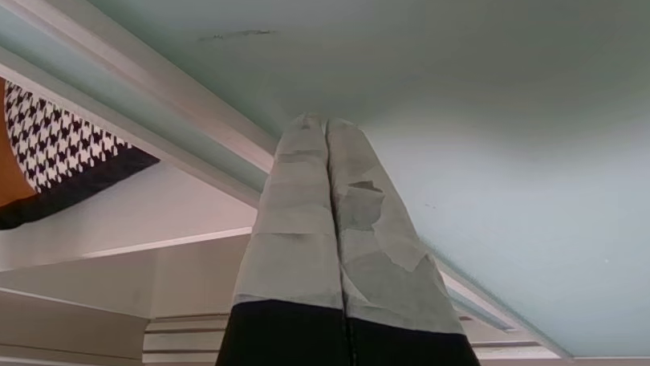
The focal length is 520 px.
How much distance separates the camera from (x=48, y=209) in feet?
1.974

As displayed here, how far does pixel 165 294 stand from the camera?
1.089m

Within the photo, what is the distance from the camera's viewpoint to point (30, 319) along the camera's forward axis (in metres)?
0.871

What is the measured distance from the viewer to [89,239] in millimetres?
600

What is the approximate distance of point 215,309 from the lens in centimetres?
102.5

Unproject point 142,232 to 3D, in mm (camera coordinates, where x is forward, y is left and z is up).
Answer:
(563, 203, -55)

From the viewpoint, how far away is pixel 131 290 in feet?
3.482

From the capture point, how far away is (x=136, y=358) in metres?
1.080

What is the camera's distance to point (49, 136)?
0.531 metres

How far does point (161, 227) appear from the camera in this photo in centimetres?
54.9
